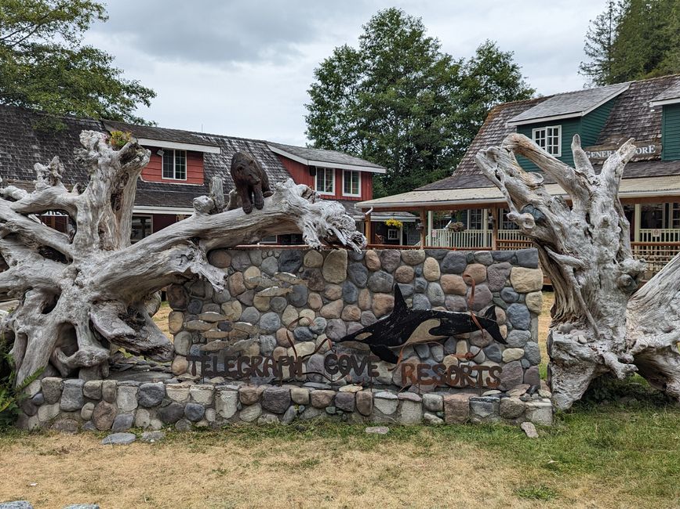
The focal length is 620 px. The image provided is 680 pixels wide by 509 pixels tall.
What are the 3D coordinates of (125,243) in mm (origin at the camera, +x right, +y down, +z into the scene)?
(-2341, -116, 6783)

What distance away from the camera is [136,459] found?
17.2 feet

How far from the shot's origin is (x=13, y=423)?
20.3ft

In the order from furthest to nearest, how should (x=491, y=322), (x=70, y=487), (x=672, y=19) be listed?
(x=672, y=19) > (x=491, y=322) > (x=70, y=487)

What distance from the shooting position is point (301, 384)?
20.4ft

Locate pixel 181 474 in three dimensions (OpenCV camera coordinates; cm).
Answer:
(-125, 173, 487)

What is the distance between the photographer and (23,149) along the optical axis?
1950cm

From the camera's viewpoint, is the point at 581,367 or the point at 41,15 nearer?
the point at 581,367

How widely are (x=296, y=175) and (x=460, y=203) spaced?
9.95m

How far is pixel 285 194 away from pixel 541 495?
11.4 ft

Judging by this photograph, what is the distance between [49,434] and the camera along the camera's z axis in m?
5.95

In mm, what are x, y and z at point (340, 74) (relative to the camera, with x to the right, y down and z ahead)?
(56, -10783, 36880)

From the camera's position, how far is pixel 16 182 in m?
17.2

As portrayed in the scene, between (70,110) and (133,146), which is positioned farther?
(70,110)

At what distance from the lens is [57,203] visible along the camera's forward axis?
22.0 feet

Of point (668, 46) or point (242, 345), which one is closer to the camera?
point (242, 345)

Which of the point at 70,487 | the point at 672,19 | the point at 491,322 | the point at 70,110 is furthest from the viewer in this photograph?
the point at 672,19

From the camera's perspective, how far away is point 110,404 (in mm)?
6106

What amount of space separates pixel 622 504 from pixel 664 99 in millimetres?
17293

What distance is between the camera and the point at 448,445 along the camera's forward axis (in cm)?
525

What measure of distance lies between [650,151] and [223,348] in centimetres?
1728

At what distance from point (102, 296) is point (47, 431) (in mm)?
1393

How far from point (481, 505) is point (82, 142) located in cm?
533
